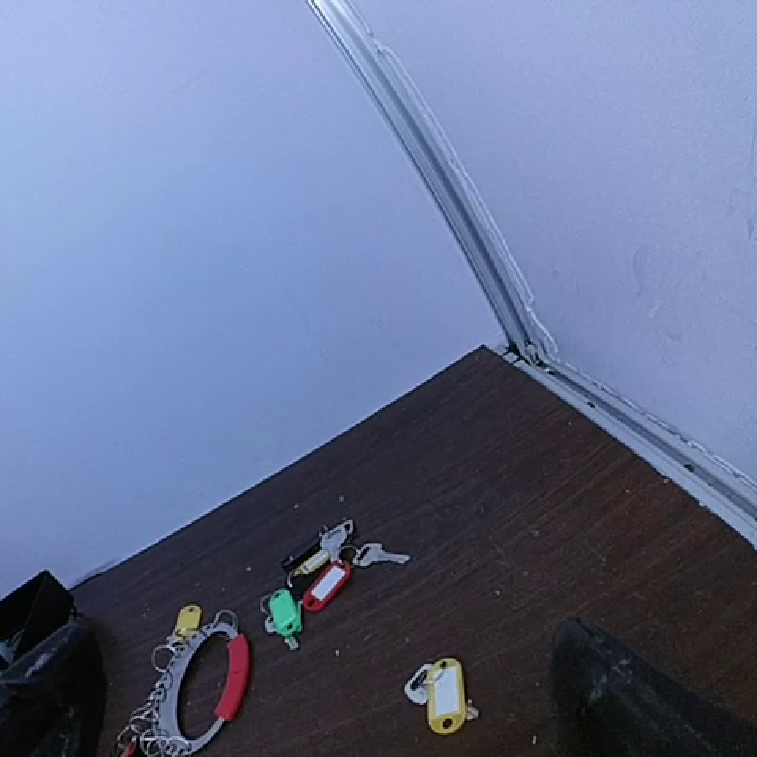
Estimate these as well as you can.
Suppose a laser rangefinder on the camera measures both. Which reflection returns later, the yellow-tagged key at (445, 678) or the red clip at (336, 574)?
the red clip
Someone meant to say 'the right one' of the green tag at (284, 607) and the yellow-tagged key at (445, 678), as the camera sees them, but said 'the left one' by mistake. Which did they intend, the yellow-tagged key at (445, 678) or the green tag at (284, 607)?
the yellow-tagged key
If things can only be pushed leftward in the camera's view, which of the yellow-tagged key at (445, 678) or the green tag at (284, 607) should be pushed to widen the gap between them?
the green tag
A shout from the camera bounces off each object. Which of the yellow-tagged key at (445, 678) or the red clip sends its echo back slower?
the red clip
